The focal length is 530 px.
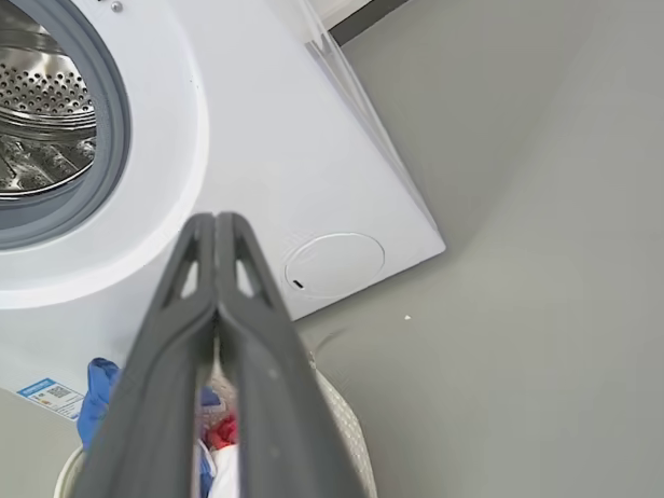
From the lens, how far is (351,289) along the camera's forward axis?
0.676 metres

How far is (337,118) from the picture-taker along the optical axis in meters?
0.489

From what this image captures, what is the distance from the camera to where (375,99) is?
3.064 ft

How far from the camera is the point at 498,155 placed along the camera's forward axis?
2.444ft

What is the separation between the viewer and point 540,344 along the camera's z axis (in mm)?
592

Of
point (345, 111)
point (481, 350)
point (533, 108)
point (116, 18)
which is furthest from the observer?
point (533, 108)

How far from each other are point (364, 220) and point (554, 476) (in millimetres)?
283

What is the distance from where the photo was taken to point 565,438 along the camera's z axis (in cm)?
53.7

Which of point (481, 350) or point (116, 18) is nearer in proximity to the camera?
point (116, 18)

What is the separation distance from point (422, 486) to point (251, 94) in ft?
1.349

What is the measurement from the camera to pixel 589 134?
69.8 centimetres

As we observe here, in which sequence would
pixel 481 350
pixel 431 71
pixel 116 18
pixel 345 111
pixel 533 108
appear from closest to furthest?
pixel 116 18, pixel 345 111, pixel 481 350, pixel 533 108, pixel 431 71

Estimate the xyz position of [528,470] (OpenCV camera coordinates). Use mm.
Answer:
(169, 195, 535)

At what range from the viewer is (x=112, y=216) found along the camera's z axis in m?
0.534

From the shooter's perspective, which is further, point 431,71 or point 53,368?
point 431,71

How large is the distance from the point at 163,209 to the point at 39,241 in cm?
15.0

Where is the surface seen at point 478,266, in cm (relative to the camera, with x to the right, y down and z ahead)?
(16.3, 1.8, 67.2)

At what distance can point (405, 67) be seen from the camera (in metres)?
0.941

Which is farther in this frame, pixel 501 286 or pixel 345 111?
pixel 501 286

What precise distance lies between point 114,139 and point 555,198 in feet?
1.637

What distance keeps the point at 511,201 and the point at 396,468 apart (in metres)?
0.339

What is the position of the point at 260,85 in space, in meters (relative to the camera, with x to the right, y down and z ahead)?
(-0.060, -0.140, 0.445)

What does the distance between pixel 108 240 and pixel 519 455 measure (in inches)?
17.87
